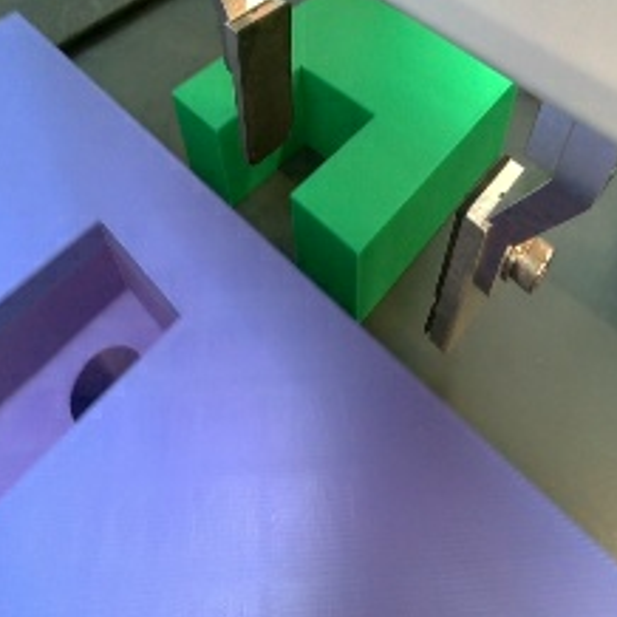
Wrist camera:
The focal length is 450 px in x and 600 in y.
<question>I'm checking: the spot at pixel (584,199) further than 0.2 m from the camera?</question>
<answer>no</answer>
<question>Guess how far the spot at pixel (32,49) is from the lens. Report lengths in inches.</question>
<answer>5.9 in</answer>
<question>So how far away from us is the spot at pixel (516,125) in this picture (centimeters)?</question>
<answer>20.5 cm</answer>
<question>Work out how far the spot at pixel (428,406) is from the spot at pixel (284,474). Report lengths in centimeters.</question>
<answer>2.8 cm</answer>
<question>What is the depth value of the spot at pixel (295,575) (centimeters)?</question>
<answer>6.9 cm</answer>
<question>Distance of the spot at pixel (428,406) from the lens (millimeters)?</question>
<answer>81 mm</answer>
